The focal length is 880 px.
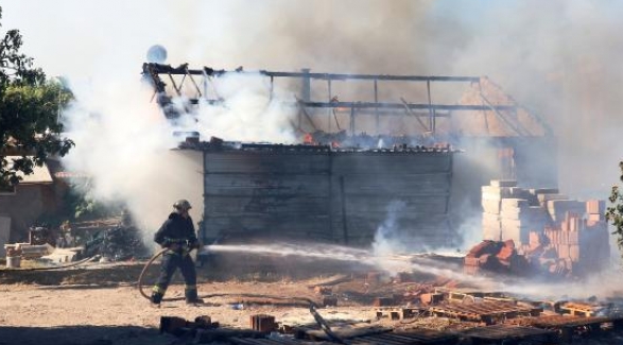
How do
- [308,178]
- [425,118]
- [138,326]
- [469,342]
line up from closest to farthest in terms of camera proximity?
[469,342] < [138,326] < [308,178] < [425,118]

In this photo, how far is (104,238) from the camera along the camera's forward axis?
71.9 ft

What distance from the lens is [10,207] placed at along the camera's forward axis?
29170 millimetres

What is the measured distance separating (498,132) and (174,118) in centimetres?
1329

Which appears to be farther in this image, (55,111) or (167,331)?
(55,111)

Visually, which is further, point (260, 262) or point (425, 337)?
point (260, 262)

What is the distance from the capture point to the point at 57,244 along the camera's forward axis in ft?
82.5

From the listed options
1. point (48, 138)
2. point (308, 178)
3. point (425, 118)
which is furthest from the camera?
point (425, 118)

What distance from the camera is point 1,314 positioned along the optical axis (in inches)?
500

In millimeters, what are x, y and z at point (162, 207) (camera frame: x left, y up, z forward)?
(3548, -836, 20963)

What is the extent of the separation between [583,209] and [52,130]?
10662mm

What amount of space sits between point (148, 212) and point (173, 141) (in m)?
2.60

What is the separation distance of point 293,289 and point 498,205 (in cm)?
545

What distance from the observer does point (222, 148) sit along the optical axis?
61.3 feet

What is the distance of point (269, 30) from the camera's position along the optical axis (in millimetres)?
35743

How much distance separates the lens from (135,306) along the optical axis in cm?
1363

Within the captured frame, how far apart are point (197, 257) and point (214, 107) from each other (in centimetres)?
535

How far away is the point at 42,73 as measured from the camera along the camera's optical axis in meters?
14.0

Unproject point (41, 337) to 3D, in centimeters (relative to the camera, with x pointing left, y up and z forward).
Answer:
(330, -201, 1074)

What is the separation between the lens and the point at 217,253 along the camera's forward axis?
57.3 ft

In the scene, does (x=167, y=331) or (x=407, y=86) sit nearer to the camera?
(x=167, y=331)

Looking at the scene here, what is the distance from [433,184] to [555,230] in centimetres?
415

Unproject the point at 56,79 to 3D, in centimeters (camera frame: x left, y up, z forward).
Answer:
(1010, 370, 3479)
